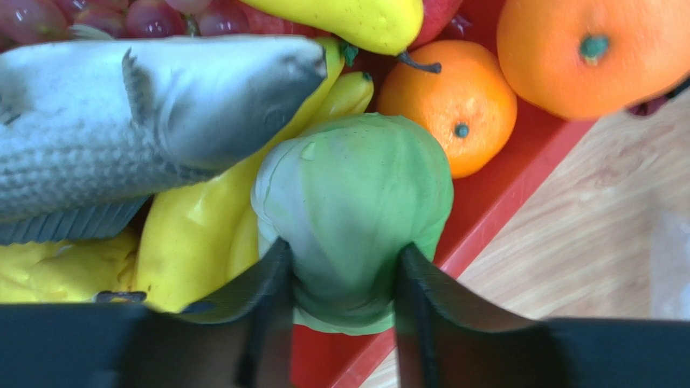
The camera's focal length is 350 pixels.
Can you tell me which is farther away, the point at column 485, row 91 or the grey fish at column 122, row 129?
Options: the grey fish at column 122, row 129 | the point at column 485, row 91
the point at column 485, row 91
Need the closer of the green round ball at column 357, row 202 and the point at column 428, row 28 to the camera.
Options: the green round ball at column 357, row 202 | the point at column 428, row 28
the green round ball at column 357, row 202
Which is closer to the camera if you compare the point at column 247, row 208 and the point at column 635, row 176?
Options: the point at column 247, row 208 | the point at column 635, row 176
the point at column 247, row 208
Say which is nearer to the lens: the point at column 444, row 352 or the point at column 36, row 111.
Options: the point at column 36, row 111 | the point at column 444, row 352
the point at column 444, row 352
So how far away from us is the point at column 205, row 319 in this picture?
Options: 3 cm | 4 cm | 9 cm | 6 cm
6 cm
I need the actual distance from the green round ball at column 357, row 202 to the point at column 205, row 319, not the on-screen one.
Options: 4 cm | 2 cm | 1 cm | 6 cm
6 cm
